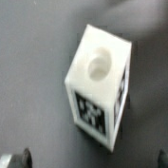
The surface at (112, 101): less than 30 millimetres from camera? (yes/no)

No

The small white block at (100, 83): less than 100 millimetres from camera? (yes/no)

Yes

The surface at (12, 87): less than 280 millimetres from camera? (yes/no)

Yes

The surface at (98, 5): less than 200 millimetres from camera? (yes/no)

Yes

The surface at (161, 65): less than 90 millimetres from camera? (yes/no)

No

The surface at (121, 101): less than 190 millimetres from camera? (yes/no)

Yes

